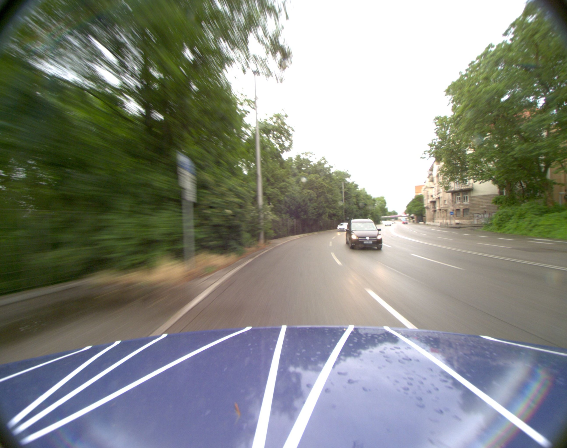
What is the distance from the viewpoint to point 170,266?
586 cm

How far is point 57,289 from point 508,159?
32774mm

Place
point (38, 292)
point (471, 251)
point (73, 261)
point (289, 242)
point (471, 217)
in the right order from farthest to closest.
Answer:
point (471, 217)
point (289, 242)
point (471, 251)
point (73, 261)
point (38, 292)

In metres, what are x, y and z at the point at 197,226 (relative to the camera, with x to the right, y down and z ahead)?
(-3.21, 0.00, 7.33)

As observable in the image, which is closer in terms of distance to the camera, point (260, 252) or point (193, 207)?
point (193, 207)

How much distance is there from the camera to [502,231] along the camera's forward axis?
23362 millimetres

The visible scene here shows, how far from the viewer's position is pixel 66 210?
7.51 metres

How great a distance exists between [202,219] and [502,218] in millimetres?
33608

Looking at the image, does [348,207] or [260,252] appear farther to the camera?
[348,207]

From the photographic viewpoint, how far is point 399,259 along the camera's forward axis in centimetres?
899

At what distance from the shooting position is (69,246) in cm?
615

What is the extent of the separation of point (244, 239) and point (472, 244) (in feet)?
49.7

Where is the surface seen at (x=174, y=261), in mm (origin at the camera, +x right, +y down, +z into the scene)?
(-3871, 1244, 7013)

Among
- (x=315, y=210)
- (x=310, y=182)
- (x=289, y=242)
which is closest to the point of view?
(x=289, y=242)

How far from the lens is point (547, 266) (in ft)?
23.4

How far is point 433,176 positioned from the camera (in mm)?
63492

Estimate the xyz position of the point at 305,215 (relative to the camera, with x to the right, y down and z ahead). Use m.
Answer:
(2.68, -1.45, 26.15)

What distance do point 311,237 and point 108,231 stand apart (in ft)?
56.6

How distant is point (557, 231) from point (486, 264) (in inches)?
668

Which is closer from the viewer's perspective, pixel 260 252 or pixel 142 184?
pixel 142 184

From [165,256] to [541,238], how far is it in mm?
27426

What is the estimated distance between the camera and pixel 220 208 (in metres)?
7.28

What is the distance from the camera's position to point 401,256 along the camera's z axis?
959 cm
